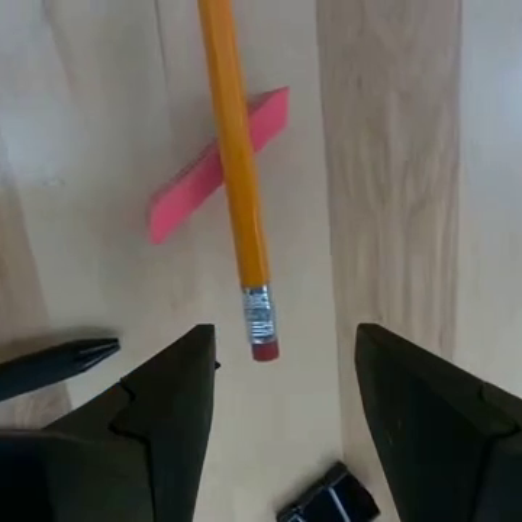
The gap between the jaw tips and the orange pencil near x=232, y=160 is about 2 inches.
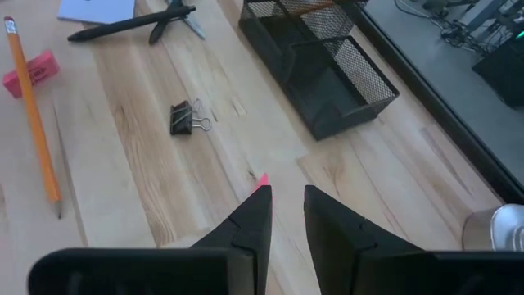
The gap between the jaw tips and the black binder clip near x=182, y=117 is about 7 inches.
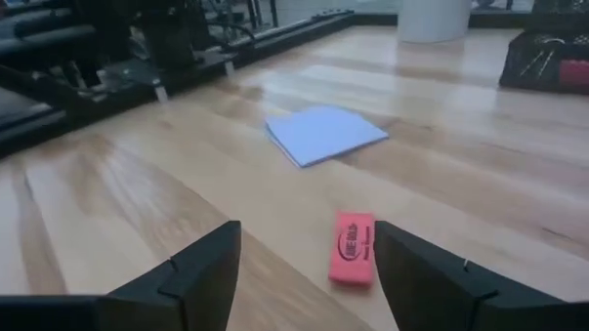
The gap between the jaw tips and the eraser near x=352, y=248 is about 2 inches.
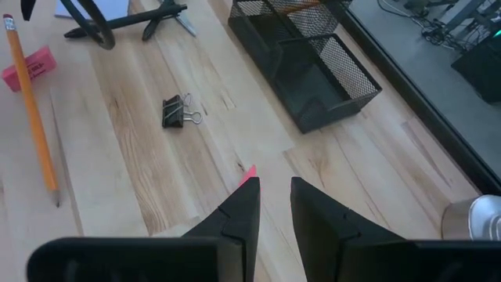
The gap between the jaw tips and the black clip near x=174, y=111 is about 7 inches.
